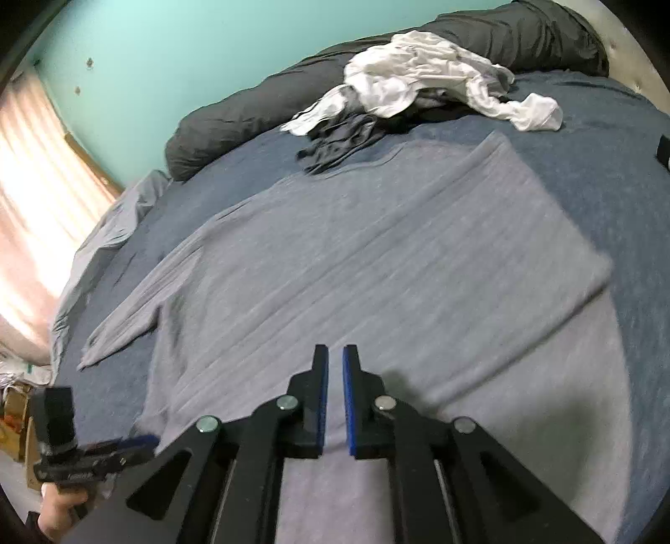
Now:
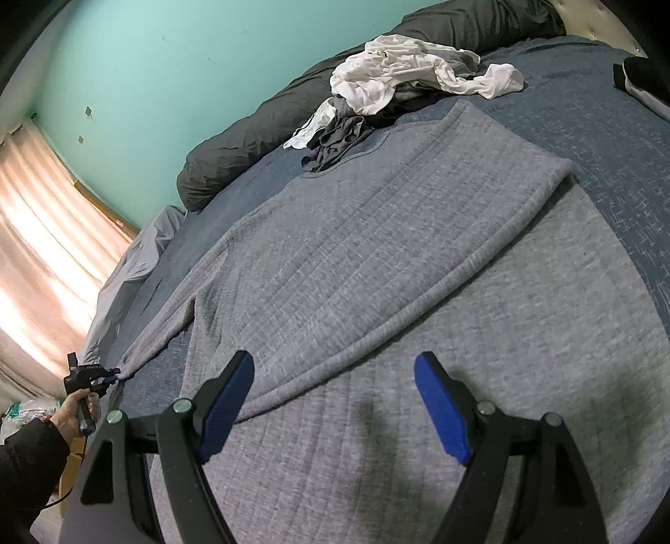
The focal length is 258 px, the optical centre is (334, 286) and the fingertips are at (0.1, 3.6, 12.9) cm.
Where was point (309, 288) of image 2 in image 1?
[284, 344]
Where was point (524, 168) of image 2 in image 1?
[559, 257]
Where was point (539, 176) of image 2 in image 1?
[574, 276]
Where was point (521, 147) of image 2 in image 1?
[560, 227]
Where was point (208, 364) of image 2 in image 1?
[172, 389]
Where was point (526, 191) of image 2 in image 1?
[556, 294]
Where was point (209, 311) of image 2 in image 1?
[175, 326]
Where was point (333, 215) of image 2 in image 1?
[324, 246]
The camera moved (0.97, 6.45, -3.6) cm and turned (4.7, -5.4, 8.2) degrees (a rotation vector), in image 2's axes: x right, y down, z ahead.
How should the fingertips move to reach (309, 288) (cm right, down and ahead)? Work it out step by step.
Match in image 1: (284, 344)
Lens distortion: small
Corrected for the turn = (284, 344) rotated by (-4.7, 5.4, -8.2) degrees = (318, 371)
Parallax in y = 371 - 288 = 83 px
Pixels from centre = 371 - 286 = 85 px
Depth = (focal length · move down - pixels from centre · move ahead) / parallax = (258 · 6.45 - 85 · (-3.6)) / 83 = (1664.1 - (-306)) / 83 = 1970.1 / 83 = 23.7 cm
Right of the camera = (x - centre x) · depth / focal length = (309 - 334) · 23.7 / 258 = -2.3 cm
Down from the camera = (y - centre y) · depth / focal length = (288 - 286) · 23.7 / 258 = 0.2 cm
From the fingertips = (right, down, depth) - fingertips = (-2.3, 0.2, 23.7) - (0.1, 3.6, 12.9) = (-2.4, -3.4, 10.8) cm
Between the fingers? no
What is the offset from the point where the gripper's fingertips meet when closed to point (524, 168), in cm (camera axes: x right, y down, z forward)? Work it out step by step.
Match in image 1: (559, 257)
Lens distortion: too large to triangulate
Depth by eye ≈ 15.2 cm
Right of the camera ≈ 15.7 cm
Down from the camera ≈ -9.7 cm
From the fingertips = (right, down, depth) - fingertips = (15.7, -9.7, 15.2) - (0.1, 3.6, 12.9) = (15.6, -13.3, 2.3) cm
Between the fingers? no
